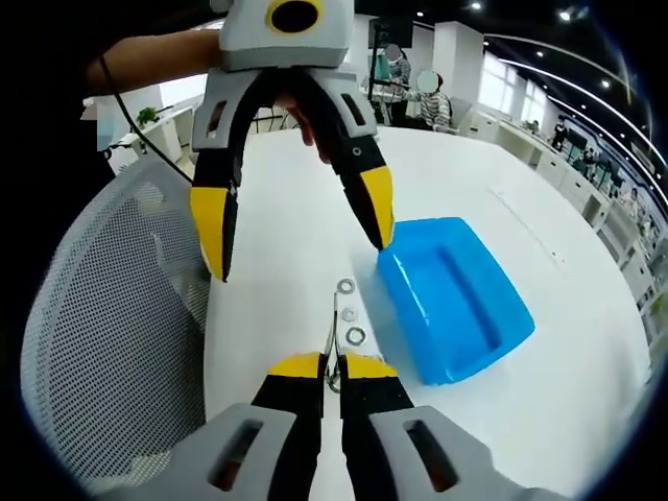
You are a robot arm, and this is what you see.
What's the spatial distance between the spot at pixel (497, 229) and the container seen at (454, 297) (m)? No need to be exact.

0.21 m

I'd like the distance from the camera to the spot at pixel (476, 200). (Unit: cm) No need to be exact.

38 cm

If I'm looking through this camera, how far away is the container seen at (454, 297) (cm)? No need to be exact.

22 cm

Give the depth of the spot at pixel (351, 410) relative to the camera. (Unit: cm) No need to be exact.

6 cm

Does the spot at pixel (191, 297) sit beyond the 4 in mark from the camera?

Yes

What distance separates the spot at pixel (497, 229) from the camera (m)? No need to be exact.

0.32 m

